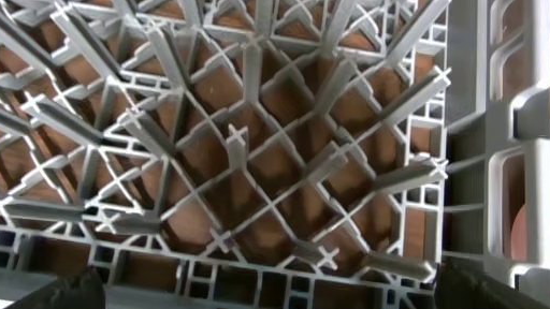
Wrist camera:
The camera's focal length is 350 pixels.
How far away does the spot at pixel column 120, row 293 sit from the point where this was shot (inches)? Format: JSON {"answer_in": 8.5}
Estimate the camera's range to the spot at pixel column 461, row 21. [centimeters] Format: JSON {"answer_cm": 26.9}
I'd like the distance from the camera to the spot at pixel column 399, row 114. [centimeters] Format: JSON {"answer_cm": 24.4}
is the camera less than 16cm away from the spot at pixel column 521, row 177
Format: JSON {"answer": false}
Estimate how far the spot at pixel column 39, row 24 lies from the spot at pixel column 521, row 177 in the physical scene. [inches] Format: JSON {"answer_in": 15.9}
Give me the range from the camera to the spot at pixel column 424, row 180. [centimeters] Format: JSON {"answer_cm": 19.4}
